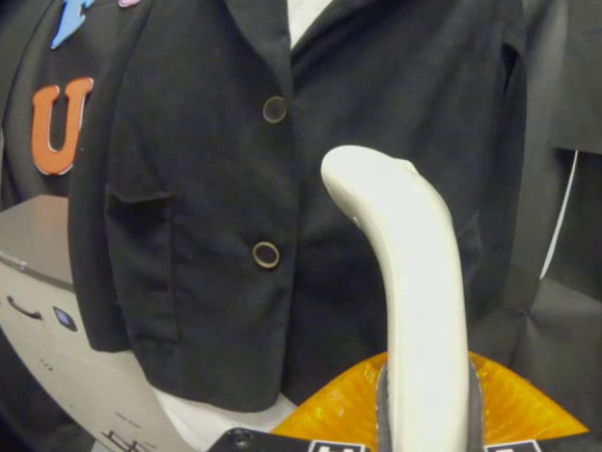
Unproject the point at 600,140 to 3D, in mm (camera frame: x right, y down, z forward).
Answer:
(586, -212, 455)

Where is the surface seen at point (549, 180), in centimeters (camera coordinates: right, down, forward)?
(61.6, -13.9, 66.7)

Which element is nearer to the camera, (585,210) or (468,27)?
(468,27)

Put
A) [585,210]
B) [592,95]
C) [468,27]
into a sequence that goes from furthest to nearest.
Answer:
1. [585,210]
2. [592,95]
3. [468,27]

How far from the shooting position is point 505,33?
0.237 meters

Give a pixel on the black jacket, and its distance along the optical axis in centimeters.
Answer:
(206, 154), 26.4 centimeters

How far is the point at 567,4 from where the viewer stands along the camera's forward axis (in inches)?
20.61

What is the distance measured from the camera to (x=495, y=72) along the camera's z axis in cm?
25.1

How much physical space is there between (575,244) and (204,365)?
2.858ft

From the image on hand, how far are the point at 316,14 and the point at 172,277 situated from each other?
288 mm

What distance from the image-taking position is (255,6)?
0.234 metres

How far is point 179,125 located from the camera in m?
0.261

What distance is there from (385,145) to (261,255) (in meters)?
0.145

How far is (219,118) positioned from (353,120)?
113 millimetres

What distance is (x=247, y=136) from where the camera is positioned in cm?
25.9

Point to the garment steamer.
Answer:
(409,299)

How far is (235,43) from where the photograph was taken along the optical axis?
244mm

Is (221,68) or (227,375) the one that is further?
(227,375)

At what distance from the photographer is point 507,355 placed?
80.5 centimetres
